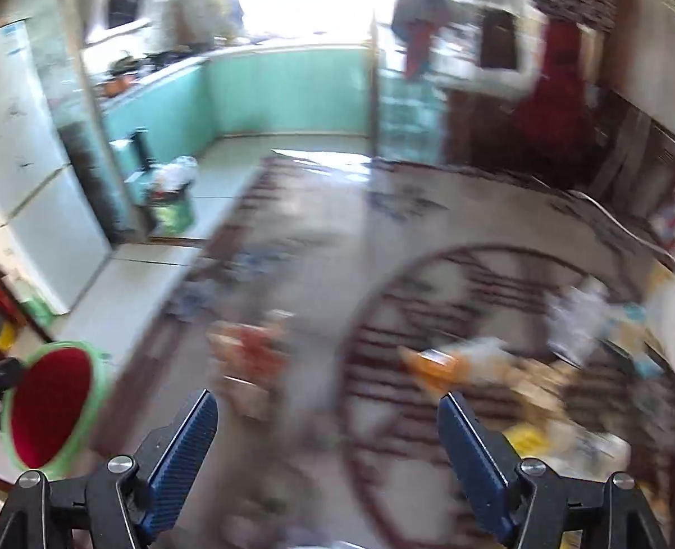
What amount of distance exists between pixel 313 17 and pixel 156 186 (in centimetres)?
190.6

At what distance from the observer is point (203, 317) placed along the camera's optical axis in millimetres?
355

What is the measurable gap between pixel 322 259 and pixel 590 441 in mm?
343

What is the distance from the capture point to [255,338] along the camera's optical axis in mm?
272

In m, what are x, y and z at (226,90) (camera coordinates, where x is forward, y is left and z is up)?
(2.350, 0.850, 1.460)

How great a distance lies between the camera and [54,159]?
114.9 cm

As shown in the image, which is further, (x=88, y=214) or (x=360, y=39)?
(x=360, y=39)

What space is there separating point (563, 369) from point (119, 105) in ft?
7.107

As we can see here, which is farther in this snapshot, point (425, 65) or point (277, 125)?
point (277, 125)

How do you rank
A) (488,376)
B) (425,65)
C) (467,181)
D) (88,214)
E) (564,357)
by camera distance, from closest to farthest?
1. (488,376)
2. (564,357)
3. (467,181)
4. (425,65)
5. (88,214)

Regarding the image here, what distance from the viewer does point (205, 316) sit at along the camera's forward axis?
357 mm

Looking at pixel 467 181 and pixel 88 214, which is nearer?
pixel 467 181

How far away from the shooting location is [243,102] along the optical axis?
2416 mm

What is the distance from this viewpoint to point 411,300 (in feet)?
1.196

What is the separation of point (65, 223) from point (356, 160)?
151.4 cm

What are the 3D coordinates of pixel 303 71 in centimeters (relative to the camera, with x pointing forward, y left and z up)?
(218.3, 22.7, 146.5)

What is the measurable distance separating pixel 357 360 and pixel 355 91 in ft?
7.800

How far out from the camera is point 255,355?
0.269 m

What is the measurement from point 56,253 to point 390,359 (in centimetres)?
167.9

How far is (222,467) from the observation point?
0.789 ft

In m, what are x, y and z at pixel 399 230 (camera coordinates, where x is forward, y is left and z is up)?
(0.451, -0.082, 0.059)

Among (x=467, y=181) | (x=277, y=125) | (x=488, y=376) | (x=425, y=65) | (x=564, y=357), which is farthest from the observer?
(x=277, y=125)

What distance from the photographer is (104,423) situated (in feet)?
0.857
